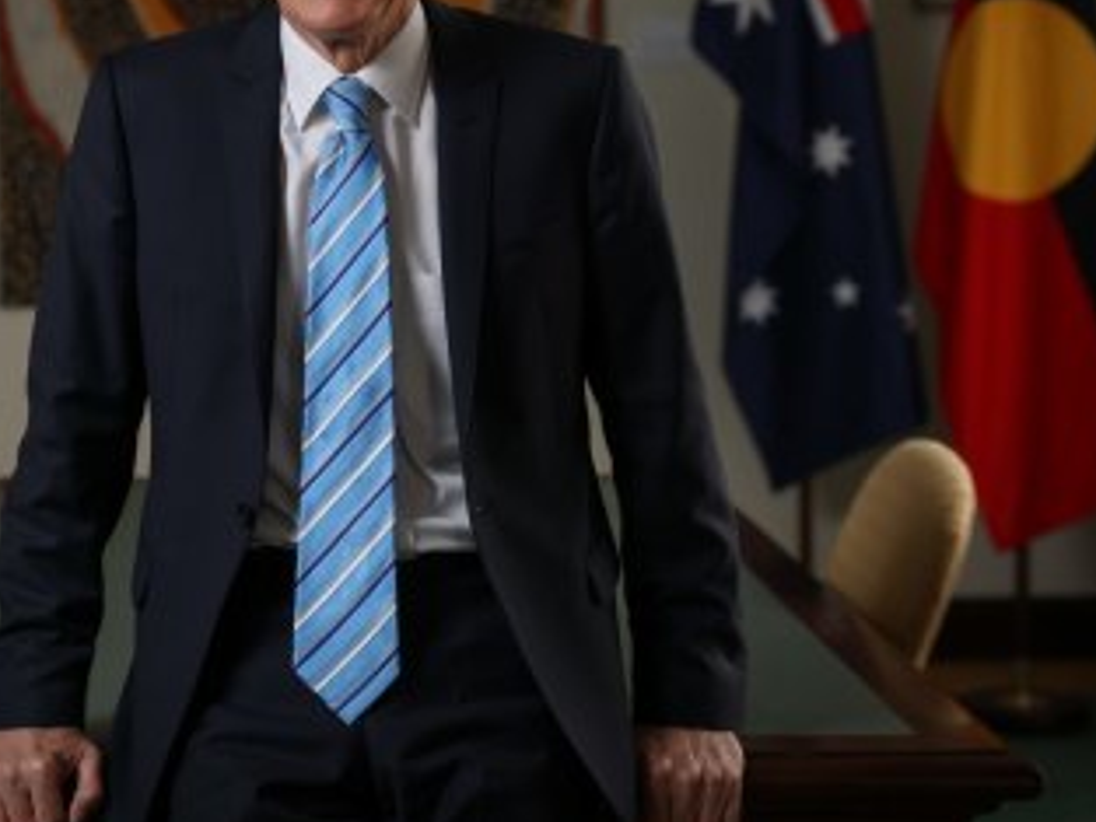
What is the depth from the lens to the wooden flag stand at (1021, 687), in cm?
453.3
